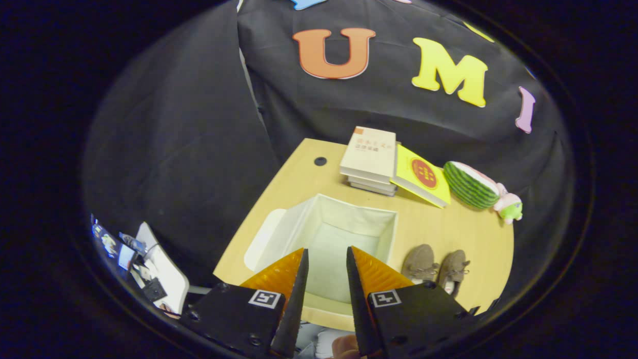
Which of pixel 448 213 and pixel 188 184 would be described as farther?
pixel 188 184

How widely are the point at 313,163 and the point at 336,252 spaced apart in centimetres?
41.1

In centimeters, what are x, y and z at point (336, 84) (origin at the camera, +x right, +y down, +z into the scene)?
(6.9, -47.8, 60.5)

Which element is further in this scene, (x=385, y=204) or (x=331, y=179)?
(x=331, y=179)

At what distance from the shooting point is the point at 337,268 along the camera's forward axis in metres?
0.379

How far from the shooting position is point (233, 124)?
71.5 cm

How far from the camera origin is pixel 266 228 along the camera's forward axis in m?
0.482

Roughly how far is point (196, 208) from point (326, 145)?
0.793m

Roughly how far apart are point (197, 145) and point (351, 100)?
751 millimetres

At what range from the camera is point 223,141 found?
71.3 centimetres

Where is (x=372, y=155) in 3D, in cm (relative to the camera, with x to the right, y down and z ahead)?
(17.4, -9.2, 51.8)

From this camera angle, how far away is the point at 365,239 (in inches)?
16.94

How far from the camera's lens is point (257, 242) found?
448 millimetres

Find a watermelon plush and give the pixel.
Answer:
(472, 185)

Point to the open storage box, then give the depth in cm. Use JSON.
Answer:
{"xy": [334, 230], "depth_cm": 46.3}

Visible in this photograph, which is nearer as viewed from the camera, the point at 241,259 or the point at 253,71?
the point at 241,259

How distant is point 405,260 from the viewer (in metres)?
0.368

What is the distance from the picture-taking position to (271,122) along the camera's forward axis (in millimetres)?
888

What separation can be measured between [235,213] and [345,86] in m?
1.001

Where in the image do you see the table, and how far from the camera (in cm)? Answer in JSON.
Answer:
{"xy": [454, 232], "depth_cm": 39.2}
